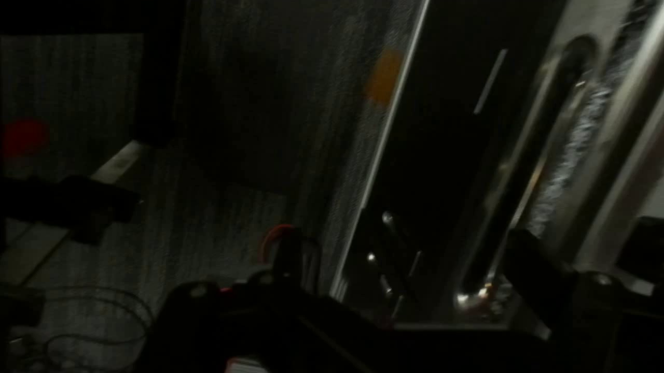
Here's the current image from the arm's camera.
Prompt: How far from the camera would you say the surface at 184,214 is? A rough figure will do.
Response: About 111 cm from the camera.

Prompt: Estimate the distance between the camera and the surface at 459,102. A rough figure will do.
Response: Roughly 63 cm from the viewpoint.

Prompt: How much extra depth does the surface at 63,62 have over the surface at 524,144? A rough figure will do.
Response: By about 44 cm.

Prompt: Find out if the surface at 329,156 is farther than 200 cm from the camera
Yes or no?
Response: No.

